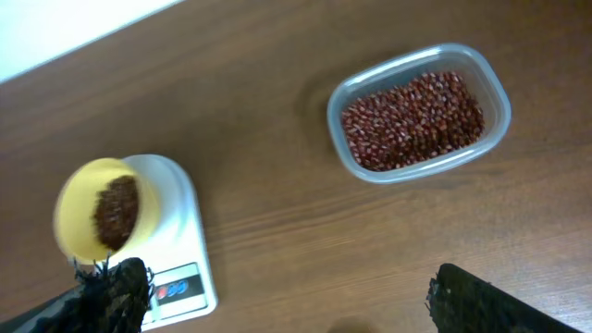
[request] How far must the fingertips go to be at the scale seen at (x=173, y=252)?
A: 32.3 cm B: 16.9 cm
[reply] A
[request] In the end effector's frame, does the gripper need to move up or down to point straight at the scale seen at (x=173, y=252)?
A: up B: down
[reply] B
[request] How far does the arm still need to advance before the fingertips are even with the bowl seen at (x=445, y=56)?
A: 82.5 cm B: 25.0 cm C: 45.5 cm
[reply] B
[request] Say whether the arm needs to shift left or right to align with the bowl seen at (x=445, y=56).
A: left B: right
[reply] B
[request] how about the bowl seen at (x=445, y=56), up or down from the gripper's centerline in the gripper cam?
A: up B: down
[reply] A
